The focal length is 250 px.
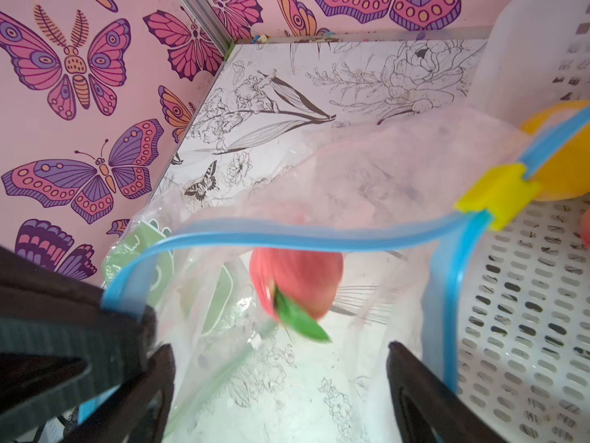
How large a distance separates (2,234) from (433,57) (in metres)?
0.759

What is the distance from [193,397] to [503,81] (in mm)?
466

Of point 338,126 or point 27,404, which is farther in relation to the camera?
point 338,126

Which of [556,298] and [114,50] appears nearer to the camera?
[556,298]

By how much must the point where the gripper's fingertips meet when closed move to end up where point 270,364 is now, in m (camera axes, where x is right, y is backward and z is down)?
(-0.027, -0.216, 0.116)

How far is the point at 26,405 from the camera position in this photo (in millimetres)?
60

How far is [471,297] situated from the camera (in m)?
0.242

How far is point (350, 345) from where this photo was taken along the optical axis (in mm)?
279

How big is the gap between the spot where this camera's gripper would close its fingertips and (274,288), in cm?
7.2

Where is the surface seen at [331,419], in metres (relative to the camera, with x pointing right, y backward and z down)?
(0.037, -0.266, 0.192)

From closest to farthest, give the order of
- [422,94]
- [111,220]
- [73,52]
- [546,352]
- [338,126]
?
[546,352] < [422,94] < [338,126] < [73,52] < [111,220]

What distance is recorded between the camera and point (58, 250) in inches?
19.66

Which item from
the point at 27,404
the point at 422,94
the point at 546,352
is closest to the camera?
the point at 27,404

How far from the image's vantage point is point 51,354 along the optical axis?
2.29 inches

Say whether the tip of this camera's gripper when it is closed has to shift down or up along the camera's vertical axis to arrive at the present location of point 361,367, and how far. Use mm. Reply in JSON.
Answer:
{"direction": "down", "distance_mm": 93}

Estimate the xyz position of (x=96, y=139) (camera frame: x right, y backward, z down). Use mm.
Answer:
(-411, -485, -157)

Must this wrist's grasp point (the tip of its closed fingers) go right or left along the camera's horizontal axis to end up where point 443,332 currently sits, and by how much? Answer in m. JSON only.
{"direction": "right", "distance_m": 0.066}

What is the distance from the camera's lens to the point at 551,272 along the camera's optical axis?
22.6 cm

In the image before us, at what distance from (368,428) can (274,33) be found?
25.08 inches

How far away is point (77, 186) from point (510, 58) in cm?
68.0

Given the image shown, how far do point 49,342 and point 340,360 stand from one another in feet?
0.893

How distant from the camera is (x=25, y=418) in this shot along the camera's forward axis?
0.060m

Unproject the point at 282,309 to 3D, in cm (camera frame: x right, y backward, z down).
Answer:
(-0.9, -16.7, 5.5)

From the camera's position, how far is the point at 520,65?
20.9 cm

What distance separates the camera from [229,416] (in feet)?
1.028

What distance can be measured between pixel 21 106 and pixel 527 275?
0.720 meters

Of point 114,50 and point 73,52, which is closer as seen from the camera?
point 73,52
